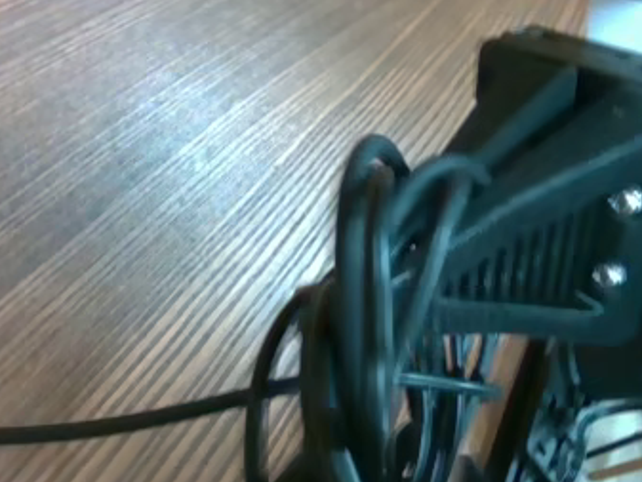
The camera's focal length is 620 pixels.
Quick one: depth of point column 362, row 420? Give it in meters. About 0.089 m.
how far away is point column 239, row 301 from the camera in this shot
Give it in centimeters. About 29.3 cm.
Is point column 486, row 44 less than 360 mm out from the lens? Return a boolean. True
